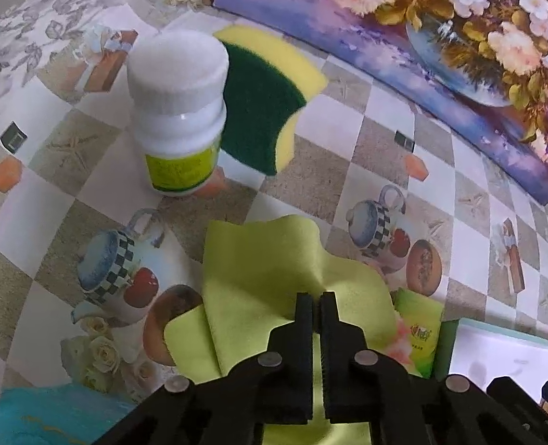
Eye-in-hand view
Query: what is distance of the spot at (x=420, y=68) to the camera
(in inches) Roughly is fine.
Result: 11 inches
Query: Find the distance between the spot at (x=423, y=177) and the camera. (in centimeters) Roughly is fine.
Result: 27 centimeters
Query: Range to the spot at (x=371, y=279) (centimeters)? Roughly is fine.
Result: 15 centimeters
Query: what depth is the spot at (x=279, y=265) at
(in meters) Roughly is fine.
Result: 0.15 meters
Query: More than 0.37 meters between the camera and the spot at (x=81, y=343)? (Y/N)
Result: N
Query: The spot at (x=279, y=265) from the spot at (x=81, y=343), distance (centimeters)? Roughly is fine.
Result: 14 centimeters
